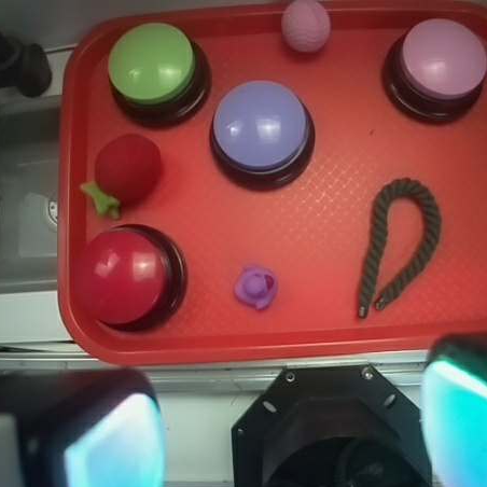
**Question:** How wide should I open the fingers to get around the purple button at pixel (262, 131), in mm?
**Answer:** The purple button at pixel (262, 131): about 75 mm.

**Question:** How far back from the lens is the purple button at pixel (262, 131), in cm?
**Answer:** Looks like 26.2 cm.

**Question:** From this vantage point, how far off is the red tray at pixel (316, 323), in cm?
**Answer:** It's about 28.8 cm away.

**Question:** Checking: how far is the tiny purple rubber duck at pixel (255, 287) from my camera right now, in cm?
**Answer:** About 26.8 cm from the camera.

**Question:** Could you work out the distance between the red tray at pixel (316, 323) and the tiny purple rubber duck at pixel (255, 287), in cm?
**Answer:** Looks like 5.9 cm.

